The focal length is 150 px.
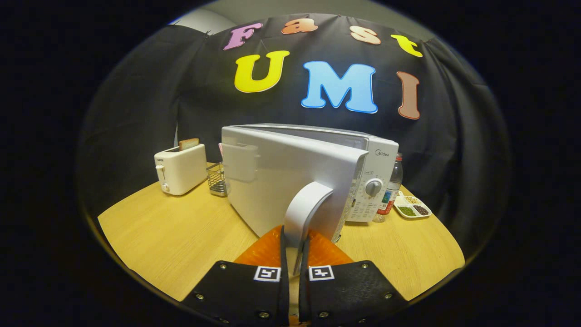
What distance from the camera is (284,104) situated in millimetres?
634

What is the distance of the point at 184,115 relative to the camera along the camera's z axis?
28.35 inches

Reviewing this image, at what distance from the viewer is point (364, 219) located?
32.4 centimetres

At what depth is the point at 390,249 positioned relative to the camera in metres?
0.234

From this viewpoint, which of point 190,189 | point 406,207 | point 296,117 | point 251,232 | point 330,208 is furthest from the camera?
point 296,117

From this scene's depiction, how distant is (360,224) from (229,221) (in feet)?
1.093

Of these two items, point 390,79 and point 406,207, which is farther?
point 390,79

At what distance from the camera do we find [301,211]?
105mm

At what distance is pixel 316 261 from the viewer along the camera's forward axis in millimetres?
79

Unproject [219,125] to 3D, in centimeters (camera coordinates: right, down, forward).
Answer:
(-41.2, -28.0, 71.7)

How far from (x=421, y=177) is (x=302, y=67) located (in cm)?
86.0

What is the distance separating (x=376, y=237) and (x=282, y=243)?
296 mm

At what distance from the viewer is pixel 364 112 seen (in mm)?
556

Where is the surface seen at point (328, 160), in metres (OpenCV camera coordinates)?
(0.026, -0.008, 0.111)

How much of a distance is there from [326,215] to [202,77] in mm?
1073

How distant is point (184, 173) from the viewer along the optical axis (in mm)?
410

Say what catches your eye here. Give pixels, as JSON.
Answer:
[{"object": "microwave door", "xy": [291, 181]}, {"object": "bench", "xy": [172, 235]}]

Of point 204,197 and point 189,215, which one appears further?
point 204,197
